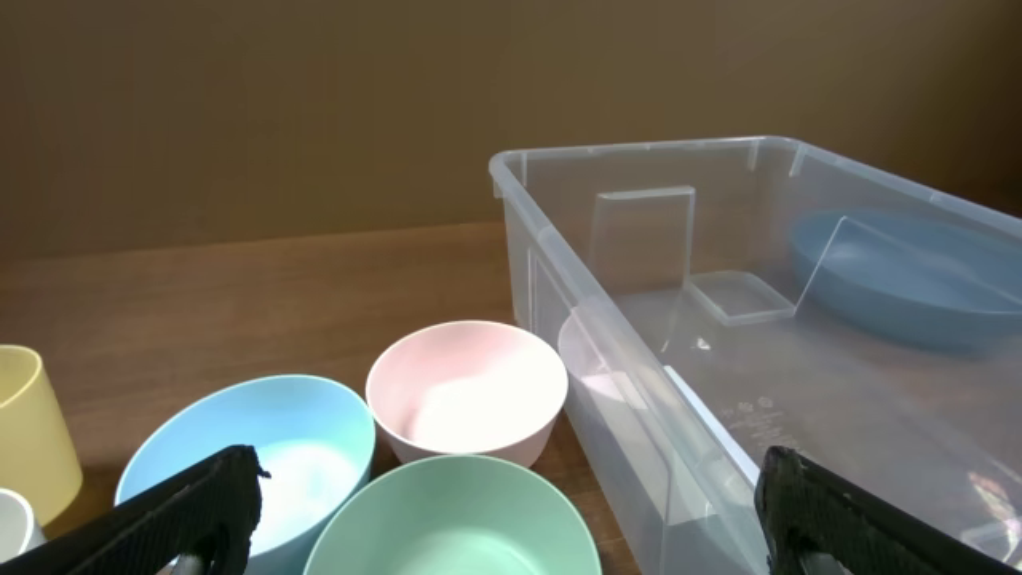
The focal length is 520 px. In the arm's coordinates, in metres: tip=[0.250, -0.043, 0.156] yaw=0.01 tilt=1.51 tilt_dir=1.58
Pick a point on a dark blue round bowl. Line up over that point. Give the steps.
Dark blue round bowl: pixel (917, 278)
Spot straight below the gripper: below the picture
Offset right in the picture ≈ 0.278 m
Offset up in the picture ≈ 0.243 m
Picture right, in the arm's axes = (cos(yaw), sin(yaw)) = (cos(0.01), sin(0.01)) = (1.000, 0.010)
Picture up, in the arm's axes = (-sin(yaw), cos(yaw)) = (-0.010, 1.000)
Move = offset right × picture right + offset up × picture up = 0.278 × (1.000, 0.010) + 0.243 × (-0.010, 1.000) = (0.276, 0.246) m
Goal = tip + move = (0.250, -0.043) + (0.276, 0.246) = (0.526, 0.203) m
Distance to move = √(0.276² + 0.246²) = 0.370 m
Lined up to begin with (within 0.02 m)? 0.370 ≥ 0.02, so no
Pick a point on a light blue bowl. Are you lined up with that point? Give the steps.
Light blue bowl: pixel (296, 416)
Spot straight below the gripper: below the picture
Offset right in the picture ≈ -0.129 m
Offset up in the picture ≈ 0.167 m
Picture right, in the arm's axes = (cos(yaw), sin(yaw)) = (cos(0.01), sin(0.01)) = (1.000, 0.010)
Picture up, in the arm's axes = (-sin(yaw), cos(yaw)) = (-0.010, 1.000)
Move = offset right × picture right + offset up × picture up = -0.129 × (1.000, 0.010) + 0.167 × (-0.010, 1.000) = (-0.131, 0.166) m
Goal = tip + move = (0.250, -0.043) + (-0.131, 0.166) = (0.119, 0.123) m
Distance to move = √((-0.131)² + 0.166²) = 0.211 m
Lined up (within 0.02 m)? 0.211 ≥ 0.02, so no
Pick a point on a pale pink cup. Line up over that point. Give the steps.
Pale pink cup: pixel (467, 385)
Spot straight below the gripper: below the picture
Offset right in the picture ≈ -0.030 m
Offset up in the picture ≈ 0.212 m
Picture right, in the arm's axes = (cos(yaw), sin(yaw)) = (cos(0.01), sin(0.01)) = (1.000, 0.010)
Picture up, in the arm's axes = (-sin(yaw), cos(yaw)) = (-0.010, 1.000)
Move = offset right × picture right + offset up × picture up = -0.030 × (1.000, 0.010) + 0.212 × (-0.010, 1.000) = (-0.032, 0.212) m
Goal = tip + move = (0.250, -0.043) + (-0.032, 0.212) = (0.218, 0.169) m
Distance to move = √((-0.032)² + 0.212²) = 0.214 m
Lined up to begin with (within 0.02 m)? 0.214 ≥ 0.02, so no
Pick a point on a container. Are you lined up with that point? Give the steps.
Container: pixel (459, 513)
Spot straight below the gripper: below the picture
Offset right in the picture ≈ -0.025 m
Offset up in the picture ≈ 0.103 m
Picture right, in the arm's axes = (cos(yaw), sin(yaw)) = (cos(0.01), sin(0.01)) = (1.000, 0.010)
Picture up, in the arm's axes = (-sin(yaw), cos(yaw)) = (-0.010, 1.000)
Move = offset right × picture right + offset up × picture up = -0.025 × (1.000, 0.010) + 0.103 × (-0.010, 1.000) = (-0.026, 0.103) m
Goal = tip + move = (0.250, -0.043) + (-0.026, 0.103) = (0.224, 0.060) m
Distance to move = √((-0.026)² + 0.103²) = 0.106 m
Lined up (within 0.02 m)? 0.106 ≥ 0.02, so no
